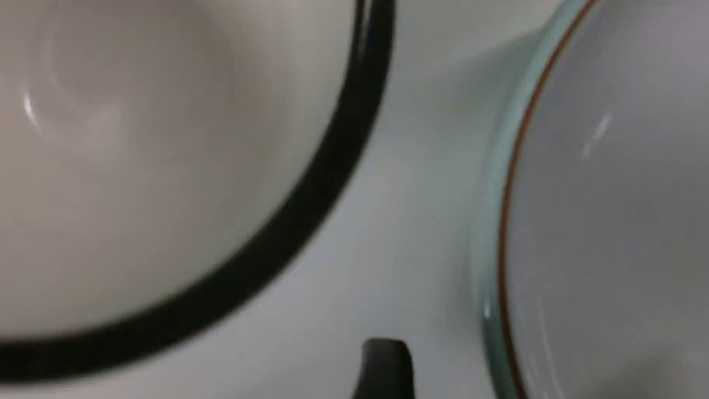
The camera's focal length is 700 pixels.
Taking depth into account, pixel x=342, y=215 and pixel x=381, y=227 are 0.009 metres apart.
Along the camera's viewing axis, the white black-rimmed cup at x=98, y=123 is 0.136 metres out.
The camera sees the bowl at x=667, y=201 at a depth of 0.158 metres.
